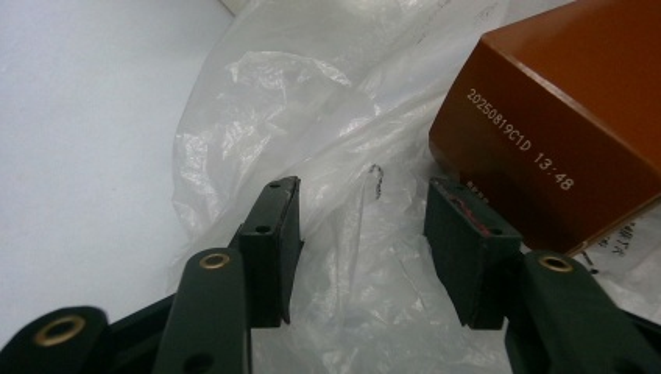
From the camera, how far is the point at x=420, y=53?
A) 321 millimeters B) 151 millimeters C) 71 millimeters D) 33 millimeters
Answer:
B
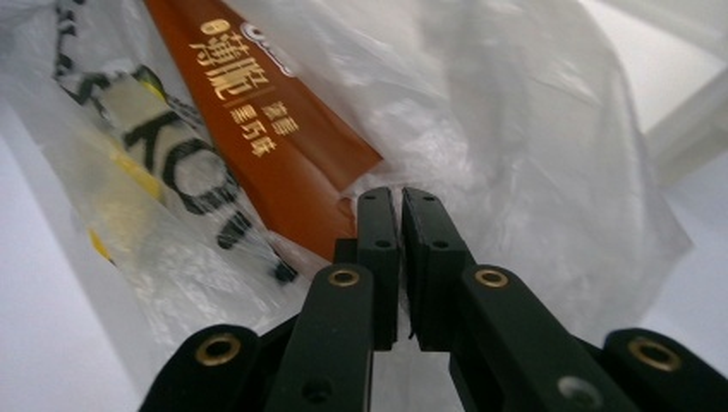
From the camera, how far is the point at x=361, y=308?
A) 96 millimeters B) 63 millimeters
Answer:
B
